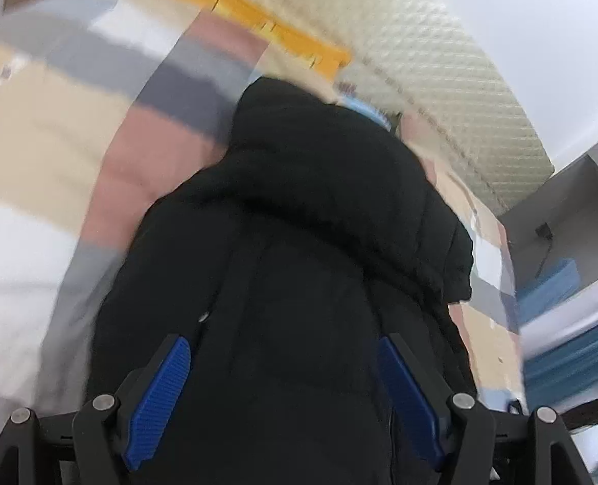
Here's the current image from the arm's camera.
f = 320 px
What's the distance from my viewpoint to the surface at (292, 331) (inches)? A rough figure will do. 11 inches
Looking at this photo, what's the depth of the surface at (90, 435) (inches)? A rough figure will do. 2 inches
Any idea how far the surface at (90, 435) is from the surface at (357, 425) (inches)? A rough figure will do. 10 inches
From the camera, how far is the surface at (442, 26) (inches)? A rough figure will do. 32 inches
